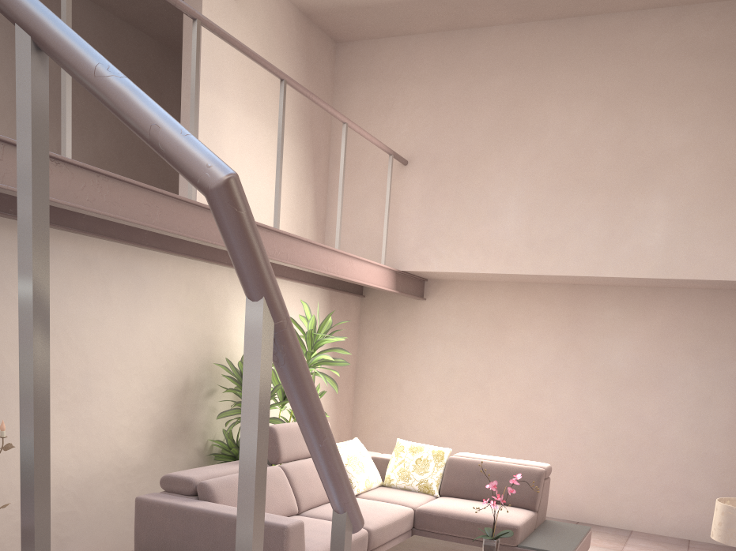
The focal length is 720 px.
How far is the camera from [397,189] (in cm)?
703

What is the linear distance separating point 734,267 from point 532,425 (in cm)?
225

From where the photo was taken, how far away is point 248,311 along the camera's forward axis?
1049 mm

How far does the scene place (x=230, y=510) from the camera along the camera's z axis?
12.0 ft

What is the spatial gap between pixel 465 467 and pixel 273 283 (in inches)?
188

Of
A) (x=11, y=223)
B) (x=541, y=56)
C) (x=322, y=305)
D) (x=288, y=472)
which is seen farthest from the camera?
(x=322, y=305)

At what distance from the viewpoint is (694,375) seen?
249 inches

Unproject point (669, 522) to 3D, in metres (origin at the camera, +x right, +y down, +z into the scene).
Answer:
(2.78, 2.20, 6.19)

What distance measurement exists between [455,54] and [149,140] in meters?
6.24

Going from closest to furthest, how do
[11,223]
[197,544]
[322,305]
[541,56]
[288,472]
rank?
1. [197,544]
2. [11,223]
3. [288,472]
4. [541,56]
5. [322,305]

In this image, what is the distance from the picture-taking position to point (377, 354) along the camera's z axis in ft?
25.1

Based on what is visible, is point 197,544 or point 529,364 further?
point 529,364

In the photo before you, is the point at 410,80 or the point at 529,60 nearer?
the point at 529,60

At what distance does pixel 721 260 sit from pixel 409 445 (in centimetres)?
283

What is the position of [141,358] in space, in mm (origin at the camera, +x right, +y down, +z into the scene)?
(-1517, 548, 4860)

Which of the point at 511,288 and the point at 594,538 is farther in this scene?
the point at 511,288

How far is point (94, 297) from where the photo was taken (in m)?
4.53

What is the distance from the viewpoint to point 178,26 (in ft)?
24.4

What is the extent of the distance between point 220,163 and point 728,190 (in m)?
5.69

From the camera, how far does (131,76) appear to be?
7.49 meters

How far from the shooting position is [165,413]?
5046mm

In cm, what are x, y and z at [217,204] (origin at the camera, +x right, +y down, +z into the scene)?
(-19, -9, 97)

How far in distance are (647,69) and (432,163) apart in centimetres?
186
